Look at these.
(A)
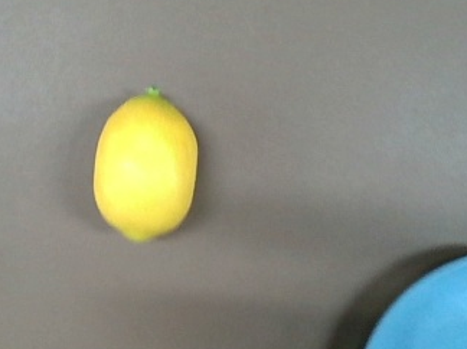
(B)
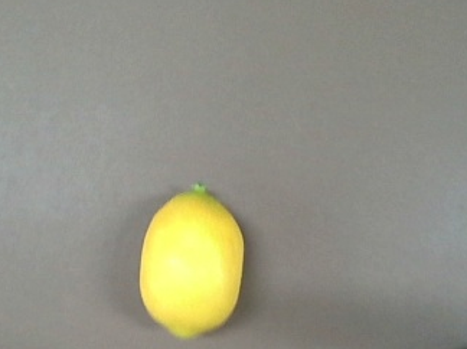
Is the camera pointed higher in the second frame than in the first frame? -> Yes
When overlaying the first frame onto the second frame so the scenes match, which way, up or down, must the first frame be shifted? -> Down
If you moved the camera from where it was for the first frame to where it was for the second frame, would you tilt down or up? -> Up
